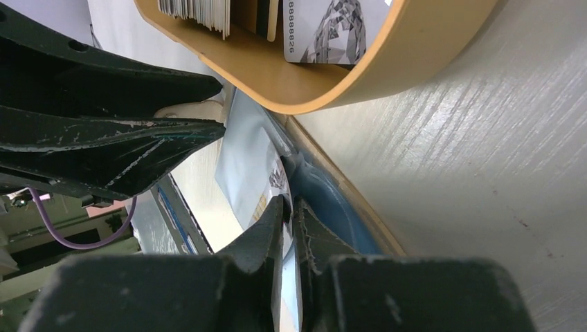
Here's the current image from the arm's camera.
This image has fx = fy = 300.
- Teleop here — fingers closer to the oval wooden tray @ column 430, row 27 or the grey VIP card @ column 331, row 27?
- the grey VIP card
